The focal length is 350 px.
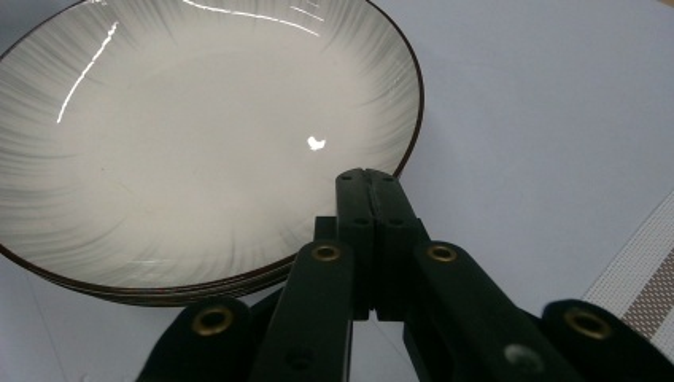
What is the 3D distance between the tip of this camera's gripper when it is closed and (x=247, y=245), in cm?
6.1

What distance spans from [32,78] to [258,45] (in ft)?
0.361

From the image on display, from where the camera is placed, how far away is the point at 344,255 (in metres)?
0.070

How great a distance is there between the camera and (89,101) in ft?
0.572

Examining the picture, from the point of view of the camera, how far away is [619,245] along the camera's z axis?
6.27 inches

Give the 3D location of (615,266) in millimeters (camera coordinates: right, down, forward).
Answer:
(125, 34, 153)

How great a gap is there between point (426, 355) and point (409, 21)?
0.807ft

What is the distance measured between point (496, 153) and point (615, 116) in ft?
0.283

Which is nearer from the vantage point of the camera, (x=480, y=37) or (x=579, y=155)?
(x=579, y=155)

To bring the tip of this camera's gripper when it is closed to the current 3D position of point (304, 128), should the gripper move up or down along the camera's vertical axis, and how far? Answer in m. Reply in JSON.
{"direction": "up", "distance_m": 0.039}

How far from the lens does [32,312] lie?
0.436 ft

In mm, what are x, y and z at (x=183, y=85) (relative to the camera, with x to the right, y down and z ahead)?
(-86, -59, 193)

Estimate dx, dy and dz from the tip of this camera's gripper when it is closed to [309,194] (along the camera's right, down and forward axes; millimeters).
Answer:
(-21, -5, 48)

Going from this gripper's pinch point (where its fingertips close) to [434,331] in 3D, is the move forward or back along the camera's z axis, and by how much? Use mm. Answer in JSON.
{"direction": "back", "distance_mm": 50}

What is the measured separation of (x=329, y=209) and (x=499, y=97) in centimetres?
13.5

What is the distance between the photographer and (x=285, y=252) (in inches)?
5.60

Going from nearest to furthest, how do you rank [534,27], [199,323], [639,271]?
[199,323]
[639,271]
[534,27]

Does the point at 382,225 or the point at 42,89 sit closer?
the point at 382,225

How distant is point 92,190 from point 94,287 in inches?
2.64

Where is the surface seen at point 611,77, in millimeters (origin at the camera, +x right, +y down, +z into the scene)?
(181, -75, 226)

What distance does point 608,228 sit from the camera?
0.164 m

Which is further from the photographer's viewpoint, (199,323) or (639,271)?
(639,271)

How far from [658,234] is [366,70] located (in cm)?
16.1

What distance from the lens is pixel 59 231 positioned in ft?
0.430

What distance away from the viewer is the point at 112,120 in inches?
6.89

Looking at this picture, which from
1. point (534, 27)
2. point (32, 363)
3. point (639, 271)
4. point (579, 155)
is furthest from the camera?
point (534, 27)

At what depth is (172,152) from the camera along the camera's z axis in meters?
0.171
